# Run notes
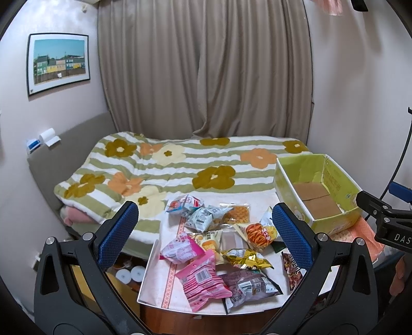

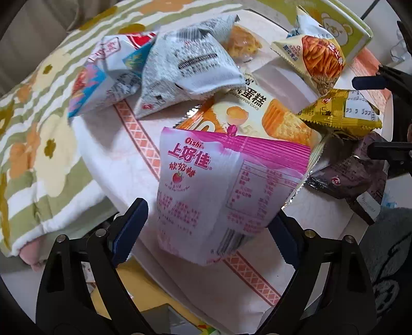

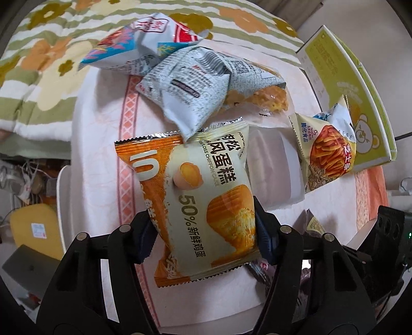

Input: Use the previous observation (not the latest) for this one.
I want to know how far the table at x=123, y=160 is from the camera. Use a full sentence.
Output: The image puts the table at x=123, y=160 at a depth of 150 mm.
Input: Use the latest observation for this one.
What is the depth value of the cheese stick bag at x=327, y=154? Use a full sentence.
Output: The cheese stick bag at x=327, y=154 appears at a camera distance of 137 mm.
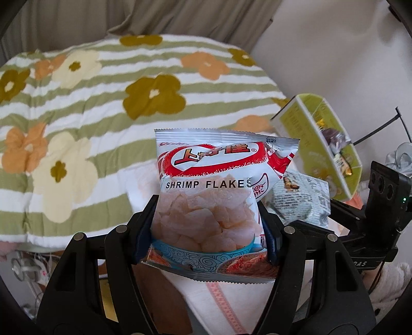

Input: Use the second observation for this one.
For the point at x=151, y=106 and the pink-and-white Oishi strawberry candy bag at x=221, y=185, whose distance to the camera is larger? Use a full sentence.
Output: For the point at x=151, y=106 versus the pink-and-white Oishi strawberry candy bag at x=221, y=185, the deeper object is the point at x=151, y=106.
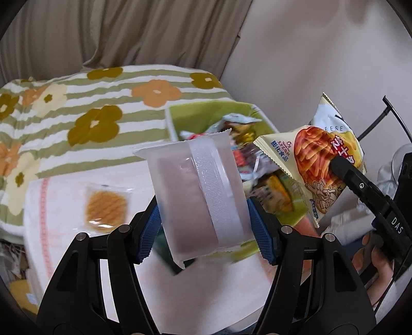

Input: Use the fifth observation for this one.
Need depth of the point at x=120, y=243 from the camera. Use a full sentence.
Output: The camera is separated from the point at x=120, y=243 by 60 mm.
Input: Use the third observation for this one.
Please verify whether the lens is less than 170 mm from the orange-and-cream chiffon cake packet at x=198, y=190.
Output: yes
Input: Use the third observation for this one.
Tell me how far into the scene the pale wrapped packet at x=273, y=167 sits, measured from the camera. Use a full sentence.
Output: Measured from the camera, the pale wrapped packet at x=273, y=167 is 149 mm away.
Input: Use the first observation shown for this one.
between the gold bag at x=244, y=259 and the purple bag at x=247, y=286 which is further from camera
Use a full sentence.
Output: Comparing the purple bag at x=247, y=286 and the gold bag at x=244, y=259, the more distant object is the gold bag.
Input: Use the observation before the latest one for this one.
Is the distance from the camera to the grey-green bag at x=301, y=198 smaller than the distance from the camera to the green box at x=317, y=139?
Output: yes
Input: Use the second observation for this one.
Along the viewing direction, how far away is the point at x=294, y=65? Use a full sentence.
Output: The z-distance from the camera to the point at x=294, y=65 is 133 mm.
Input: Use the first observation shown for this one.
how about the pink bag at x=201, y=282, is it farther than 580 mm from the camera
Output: no
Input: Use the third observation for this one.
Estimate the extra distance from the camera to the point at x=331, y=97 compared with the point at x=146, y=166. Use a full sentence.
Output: The depth offset of the point at x=331, y=97 relative to the point at x=146, y=166 is 128 mm.
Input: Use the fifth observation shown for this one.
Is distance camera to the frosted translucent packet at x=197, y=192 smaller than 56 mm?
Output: no
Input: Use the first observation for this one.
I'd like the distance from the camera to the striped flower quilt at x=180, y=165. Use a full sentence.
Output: The image puts the striped flower quilt at x=180, y=165 at a depth of 1142 mm.
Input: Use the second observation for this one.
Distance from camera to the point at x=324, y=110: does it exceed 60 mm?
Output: yes
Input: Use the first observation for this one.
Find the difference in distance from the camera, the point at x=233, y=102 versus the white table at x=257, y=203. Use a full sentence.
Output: The point at x=233, y=102 is more remote from the camera than the white table at x=257, y=203 by 942 mm.
